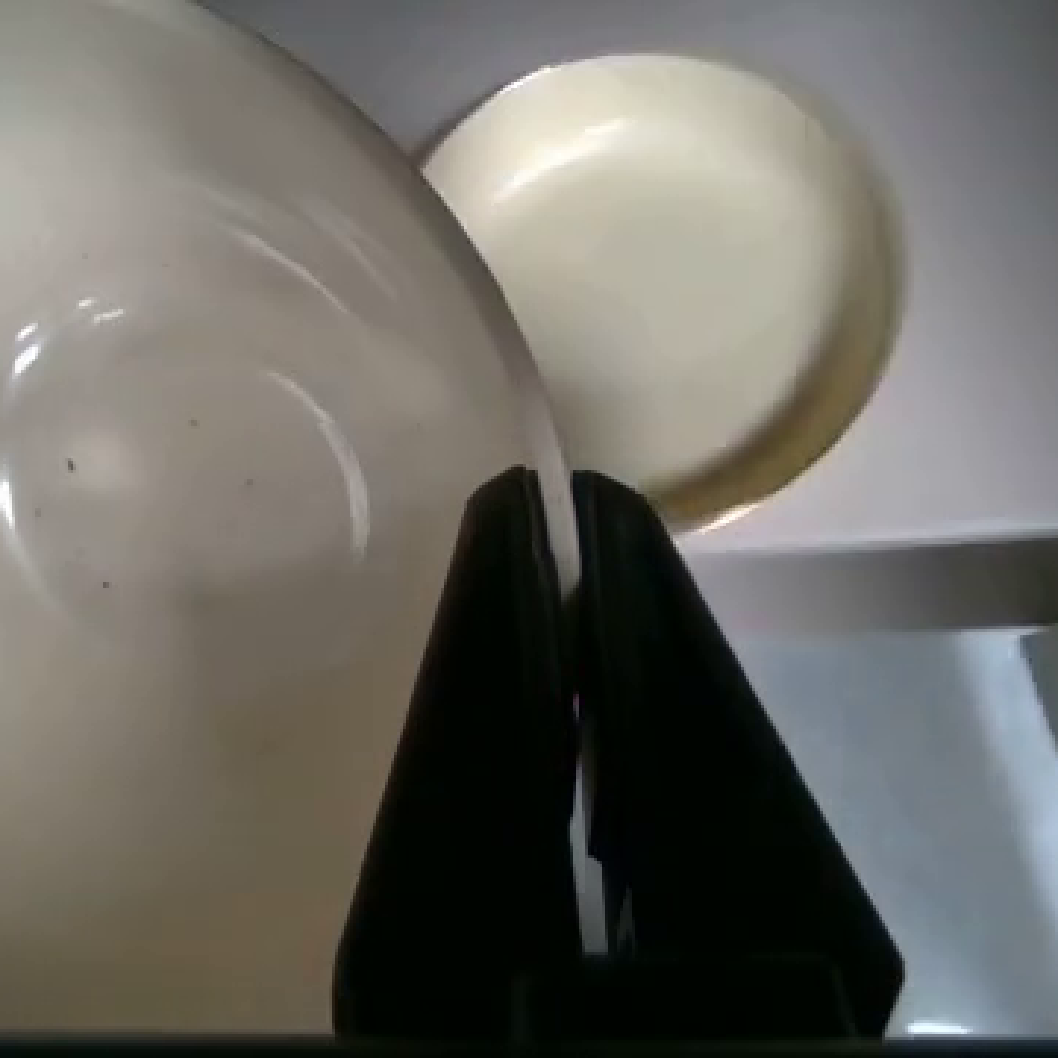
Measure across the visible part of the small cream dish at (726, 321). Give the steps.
True size ≈ 13.0 cm
Edges: (594, 60), (803, 471)
Size in the image = √((803 − 594)² + (471 − 60)²) = 461 px
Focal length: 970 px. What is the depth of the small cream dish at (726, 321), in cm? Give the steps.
Distance = focal length × true size / size in the image = 970 × 13.0 / 461 = 27.4 cm
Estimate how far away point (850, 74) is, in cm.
26.4
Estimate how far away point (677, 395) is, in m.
0.263
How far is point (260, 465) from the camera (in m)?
0.171
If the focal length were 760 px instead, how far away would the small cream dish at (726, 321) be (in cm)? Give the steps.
Distance = focal length × true size / size in the image = 760 × 13.0 / 461 = 21.4 cm
